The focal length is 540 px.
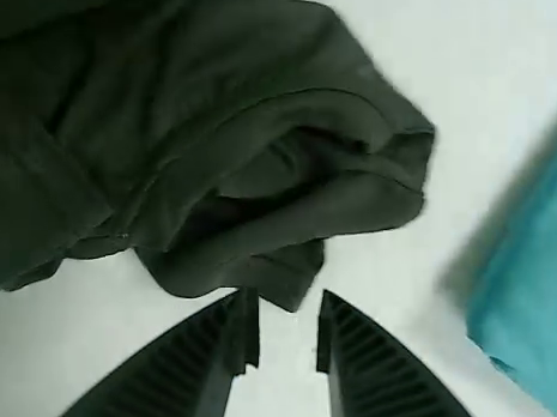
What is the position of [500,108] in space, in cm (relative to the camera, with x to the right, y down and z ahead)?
(9.5, -4.3, 23.2)

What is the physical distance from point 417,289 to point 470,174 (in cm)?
5.6

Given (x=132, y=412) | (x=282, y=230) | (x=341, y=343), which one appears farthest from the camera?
(x=282, y=230)

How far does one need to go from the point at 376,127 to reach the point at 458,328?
10.3cm

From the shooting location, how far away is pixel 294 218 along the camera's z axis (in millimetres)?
215

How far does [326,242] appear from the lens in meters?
0.238

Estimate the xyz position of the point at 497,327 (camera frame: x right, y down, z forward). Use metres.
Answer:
(0.089, 0.048, 0.216)

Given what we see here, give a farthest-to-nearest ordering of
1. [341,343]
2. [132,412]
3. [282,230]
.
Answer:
[282,230], [341,343], [132,412]

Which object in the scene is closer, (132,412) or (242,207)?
(132,412)

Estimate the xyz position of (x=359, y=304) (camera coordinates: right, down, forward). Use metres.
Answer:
(0.037, 0.044, 0.243)

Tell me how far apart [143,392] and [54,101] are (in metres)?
0.159

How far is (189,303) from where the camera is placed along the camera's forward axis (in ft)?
0.788

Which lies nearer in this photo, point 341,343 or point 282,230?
point 341,343

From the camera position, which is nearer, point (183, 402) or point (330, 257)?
point (183, 402)

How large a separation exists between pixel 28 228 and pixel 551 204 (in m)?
0.211

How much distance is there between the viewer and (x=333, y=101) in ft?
0.696

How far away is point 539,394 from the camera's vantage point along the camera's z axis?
0.736 feet

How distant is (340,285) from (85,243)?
0.111 metres

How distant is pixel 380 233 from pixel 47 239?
0.455 feet

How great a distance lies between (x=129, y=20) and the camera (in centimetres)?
21.5

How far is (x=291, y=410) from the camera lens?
24.9 centimetres

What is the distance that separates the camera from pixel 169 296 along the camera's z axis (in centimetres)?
24.0

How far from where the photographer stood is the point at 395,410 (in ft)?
0.292
